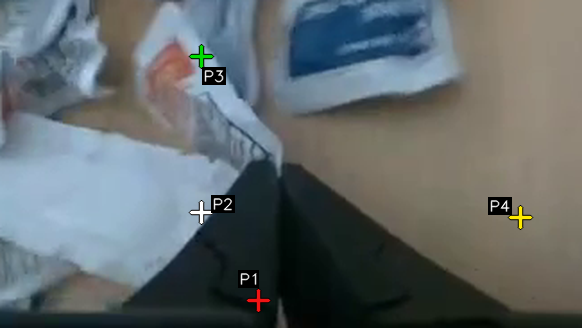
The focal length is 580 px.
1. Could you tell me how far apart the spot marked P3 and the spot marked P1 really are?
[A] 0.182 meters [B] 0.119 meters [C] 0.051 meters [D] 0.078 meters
D
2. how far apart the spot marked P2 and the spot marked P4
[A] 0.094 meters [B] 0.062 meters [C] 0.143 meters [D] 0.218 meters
B
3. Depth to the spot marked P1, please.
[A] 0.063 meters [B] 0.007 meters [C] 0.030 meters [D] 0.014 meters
A
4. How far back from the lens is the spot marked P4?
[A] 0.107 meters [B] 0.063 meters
A
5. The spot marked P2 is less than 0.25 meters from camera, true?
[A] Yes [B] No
A
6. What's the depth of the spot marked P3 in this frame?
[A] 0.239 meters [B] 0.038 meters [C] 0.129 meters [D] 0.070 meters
C
